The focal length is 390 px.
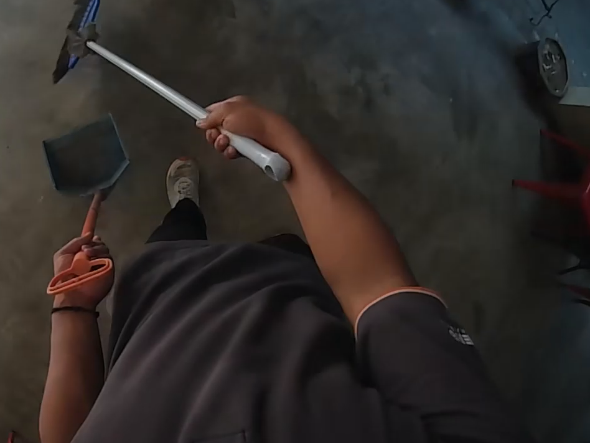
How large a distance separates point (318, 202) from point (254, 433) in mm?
261

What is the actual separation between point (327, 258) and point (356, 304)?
0.205ft

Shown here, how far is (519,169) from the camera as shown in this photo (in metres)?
1.800

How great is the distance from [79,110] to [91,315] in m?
0.995

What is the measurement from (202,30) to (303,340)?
1.232 m

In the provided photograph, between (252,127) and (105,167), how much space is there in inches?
30.94

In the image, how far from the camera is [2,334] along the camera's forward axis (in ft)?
4.220

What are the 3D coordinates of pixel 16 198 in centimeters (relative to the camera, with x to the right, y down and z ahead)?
(-99.1, -8.5, 112.3)

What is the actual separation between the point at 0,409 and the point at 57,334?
6.179 ft

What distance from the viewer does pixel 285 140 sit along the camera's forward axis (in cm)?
44.5

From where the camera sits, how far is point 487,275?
6.431ft

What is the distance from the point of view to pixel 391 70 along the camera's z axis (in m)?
1.448

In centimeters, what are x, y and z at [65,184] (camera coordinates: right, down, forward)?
(-68.5, -11.2, 101.1)

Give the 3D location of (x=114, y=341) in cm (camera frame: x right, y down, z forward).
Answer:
(-21.7, 15.2, 42.3)

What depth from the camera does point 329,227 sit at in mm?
404

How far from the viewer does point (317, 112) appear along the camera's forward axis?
1.431 metres

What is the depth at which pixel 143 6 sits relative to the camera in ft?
3.747

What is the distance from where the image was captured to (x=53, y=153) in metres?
0.979
